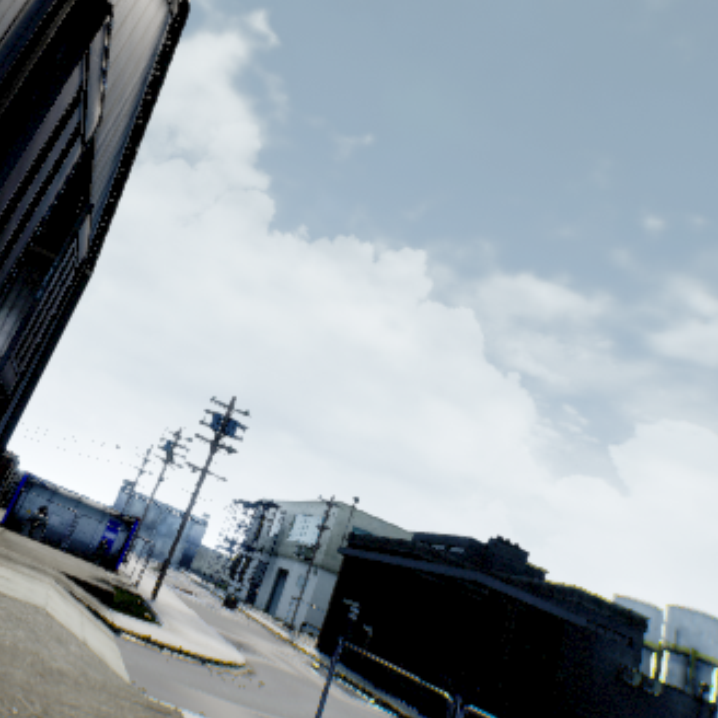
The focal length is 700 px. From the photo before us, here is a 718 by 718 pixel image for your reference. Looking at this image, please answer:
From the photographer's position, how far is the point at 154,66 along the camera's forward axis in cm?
2161

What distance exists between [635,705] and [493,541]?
10277 millimetres

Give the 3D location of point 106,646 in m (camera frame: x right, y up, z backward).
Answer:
(-5.91, -6.47, -16.52)

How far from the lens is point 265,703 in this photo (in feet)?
64.1

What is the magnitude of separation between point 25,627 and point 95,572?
16504 millimetres

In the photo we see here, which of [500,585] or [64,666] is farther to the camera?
[500,585]

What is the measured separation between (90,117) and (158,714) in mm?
12264

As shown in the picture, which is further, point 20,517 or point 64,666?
point 20,517

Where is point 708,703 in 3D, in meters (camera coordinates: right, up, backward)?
(15.02, -14.77, -35.55)

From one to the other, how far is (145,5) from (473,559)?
3450 centimetres

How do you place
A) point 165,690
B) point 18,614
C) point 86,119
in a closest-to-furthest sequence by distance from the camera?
point 18,614 → point 86,119 → point 165,690

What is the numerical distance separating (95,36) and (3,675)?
34.3ft

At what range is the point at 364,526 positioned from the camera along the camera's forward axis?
195 feet

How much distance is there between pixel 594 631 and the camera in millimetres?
33982

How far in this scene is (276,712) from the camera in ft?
62.1

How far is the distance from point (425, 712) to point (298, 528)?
3339cm

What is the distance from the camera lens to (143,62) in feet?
63.4

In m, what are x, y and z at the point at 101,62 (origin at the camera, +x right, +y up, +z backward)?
(-5.54, 6.39, -13.77)

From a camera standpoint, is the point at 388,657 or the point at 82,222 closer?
the point at 82,222

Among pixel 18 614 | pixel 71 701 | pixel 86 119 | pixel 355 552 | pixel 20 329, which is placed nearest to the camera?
pixel 71 701

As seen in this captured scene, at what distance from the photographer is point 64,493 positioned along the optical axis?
1545 inches

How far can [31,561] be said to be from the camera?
2156 cm

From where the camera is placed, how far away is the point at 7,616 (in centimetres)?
1191
